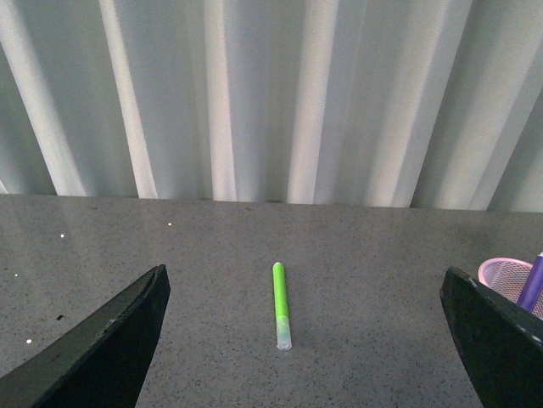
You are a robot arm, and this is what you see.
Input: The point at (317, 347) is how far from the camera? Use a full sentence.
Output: The range from the camera to the point at (317, 347) is 39.0cm.
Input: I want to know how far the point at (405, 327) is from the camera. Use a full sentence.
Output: The distance from the camera to the point at (405, 327) is 42.0cm.
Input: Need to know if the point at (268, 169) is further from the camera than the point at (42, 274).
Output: yes
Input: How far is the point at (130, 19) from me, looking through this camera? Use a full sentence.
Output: From where the picture was taken, the point at (130, 19) is about 49.0cm away.
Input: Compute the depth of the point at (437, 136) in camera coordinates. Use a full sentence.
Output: Along the camera's viewing axis, the point at (437, 136) is 62.1cm out.
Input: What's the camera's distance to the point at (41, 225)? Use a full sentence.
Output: In this image, the depth of the point at (41, 225) is roughly 57.5cm.
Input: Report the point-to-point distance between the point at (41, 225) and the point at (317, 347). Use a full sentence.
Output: In the real scene, the point at (41, 225) and the point at (317, 347) are separated by 50.1cm, point to point.
